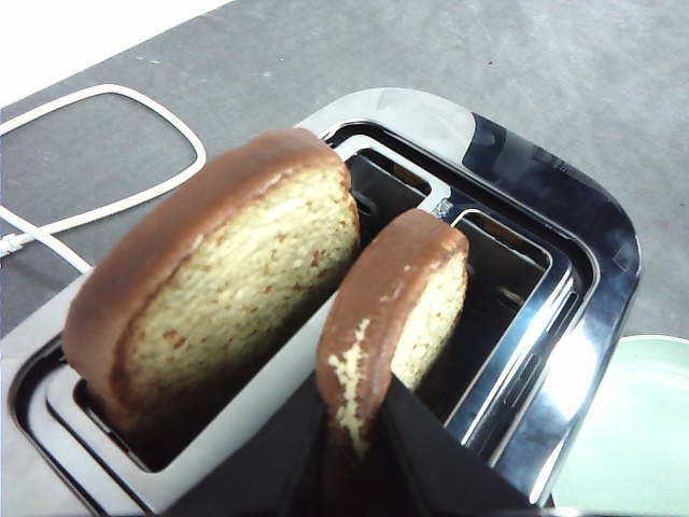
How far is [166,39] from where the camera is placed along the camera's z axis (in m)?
0.550

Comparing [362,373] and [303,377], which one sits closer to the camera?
[362,373]

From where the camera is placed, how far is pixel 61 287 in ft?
1.193

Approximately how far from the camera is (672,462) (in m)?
0.327

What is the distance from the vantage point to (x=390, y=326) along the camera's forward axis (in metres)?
0.093

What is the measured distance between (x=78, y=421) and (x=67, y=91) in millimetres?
458

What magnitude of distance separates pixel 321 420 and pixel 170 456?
73mm

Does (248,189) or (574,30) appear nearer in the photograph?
(248,189)

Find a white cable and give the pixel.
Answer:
[109, 206]

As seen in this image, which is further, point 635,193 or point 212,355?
point 635,193

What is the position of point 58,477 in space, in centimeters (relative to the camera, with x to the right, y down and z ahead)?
(-7.7, 5.7, 12.8)

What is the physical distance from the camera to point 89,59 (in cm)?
51.2

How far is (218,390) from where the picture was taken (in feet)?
0.547

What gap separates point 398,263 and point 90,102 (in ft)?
1.581

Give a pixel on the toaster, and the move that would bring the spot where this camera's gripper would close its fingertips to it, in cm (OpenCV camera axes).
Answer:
(581, 260), offset (8.5, -2.9, 6.1)

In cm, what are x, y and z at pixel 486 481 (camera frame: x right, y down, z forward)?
(2.0, 3.3, 7.2)

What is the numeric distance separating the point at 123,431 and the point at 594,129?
535 mm

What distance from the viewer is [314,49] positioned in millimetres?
566

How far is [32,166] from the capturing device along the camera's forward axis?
1.394ft
